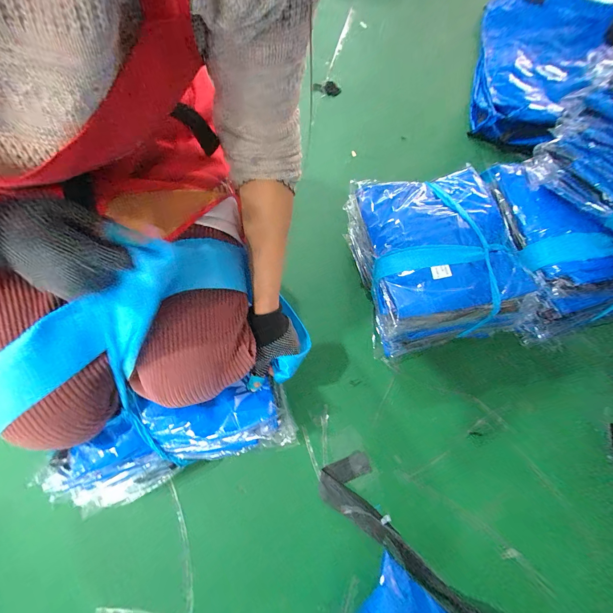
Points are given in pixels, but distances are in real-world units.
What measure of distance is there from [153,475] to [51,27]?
0.495 m

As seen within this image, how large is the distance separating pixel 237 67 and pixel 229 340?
280 millimetres

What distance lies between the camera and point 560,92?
2.578 ft

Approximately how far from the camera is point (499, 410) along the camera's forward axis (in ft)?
1.943

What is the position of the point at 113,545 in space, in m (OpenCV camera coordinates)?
(-0.331, 0.411, 0.481)

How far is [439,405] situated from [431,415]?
29 mm

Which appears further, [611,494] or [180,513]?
[611,494]

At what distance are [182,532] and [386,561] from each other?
34.6 centimetres

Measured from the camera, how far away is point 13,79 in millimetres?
153

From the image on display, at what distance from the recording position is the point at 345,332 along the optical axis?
705 mm

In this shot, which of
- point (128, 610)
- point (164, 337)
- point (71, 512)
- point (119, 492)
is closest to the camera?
point (164, 337)

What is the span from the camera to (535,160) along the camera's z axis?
541 millimetres

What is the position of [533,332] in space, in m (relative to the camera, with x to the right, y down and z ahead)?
(0.478, 0.055, 0.591)

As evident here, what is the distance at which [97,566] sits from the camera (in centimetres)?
47.4

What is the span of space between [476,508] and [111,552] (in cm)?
65.8

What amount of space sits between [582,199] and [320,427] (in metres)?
0.653

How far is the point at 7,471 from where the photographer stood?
0.518 m

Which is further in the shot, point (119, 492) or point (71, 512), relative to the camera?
point (71, 512)

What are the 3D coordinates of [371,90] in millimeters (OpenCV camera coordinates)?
(340, -1133, 1470)

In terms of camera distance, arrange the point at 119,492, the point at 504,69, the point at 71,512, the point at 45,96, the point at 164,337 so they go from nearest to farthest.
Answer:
1. the point at 45,96
2. the point at 164,337
3. the point at 119,492
4. the point at 71,512
5. the point at 504,69

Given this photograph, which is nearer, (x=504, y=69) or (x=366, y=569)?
(x=366, y=569)

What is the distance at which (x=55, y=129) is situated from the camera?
0.566 ft

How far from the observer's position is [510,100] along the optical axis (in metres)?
0.765
